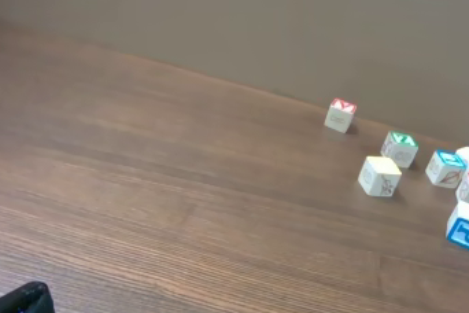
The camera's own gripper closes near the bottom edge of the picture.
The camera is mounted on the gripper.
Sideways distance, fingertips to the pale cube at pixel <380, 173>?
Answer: 0.106 m to the right.
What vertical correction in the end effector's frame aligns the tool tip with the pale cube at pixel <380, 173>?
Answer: 0.151 m down.
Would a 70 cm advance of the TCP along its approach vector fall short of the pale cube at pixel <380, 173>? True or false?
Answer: False.
